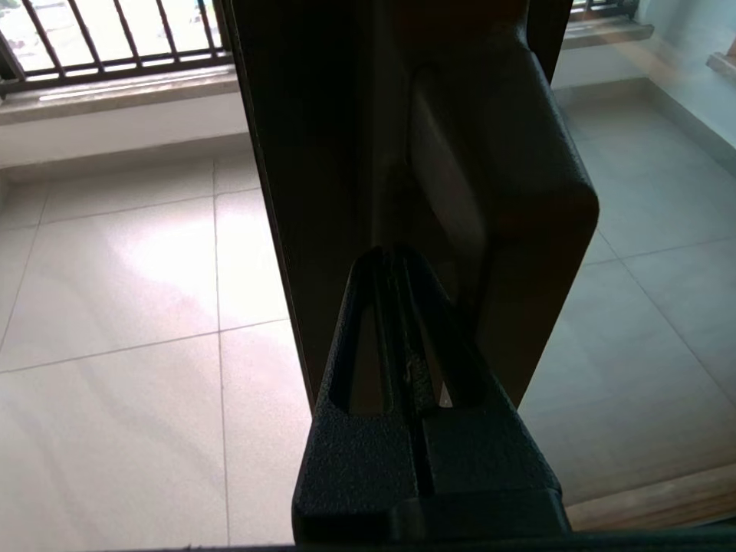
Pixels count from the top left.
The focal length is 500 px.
Looking through the camera, the surface at (225, 199) is about 1.84 m away.
Looking through the camera, the surface at (280, 446) is about 1.20 m away.
Looking through the camera, the surface at (652, 50) is about 2.16 m away.
Looking through the camera, the surface at (59, 436) is about 1.24 m away.
Looking through the camera, the surface at (148, 474) is about 1.17 m away.
Looking through the camera, the surface at (91, 293) is about 1.57 m away.
Along the camera's viewing axis, the surface at (167, 302) is 1.53 m out.
